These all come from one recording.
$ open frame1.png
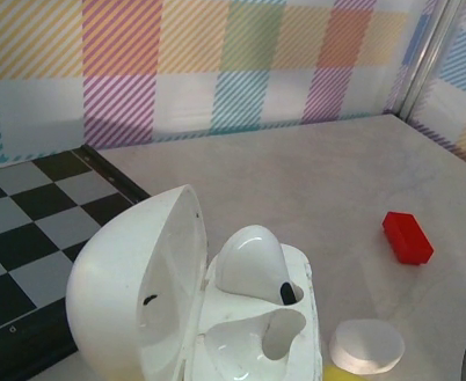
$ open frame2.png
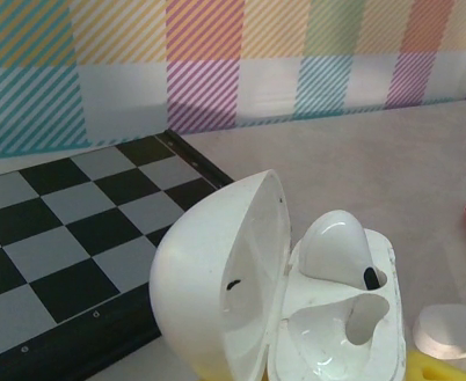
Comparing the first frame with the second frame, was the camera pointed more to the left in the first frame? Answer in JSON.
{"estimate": "no"}

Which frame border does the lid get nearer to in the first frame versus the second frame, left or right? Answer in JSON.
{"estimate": "left"}

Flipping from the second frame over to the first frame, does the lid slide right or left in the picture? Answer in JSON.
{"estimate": "left"}

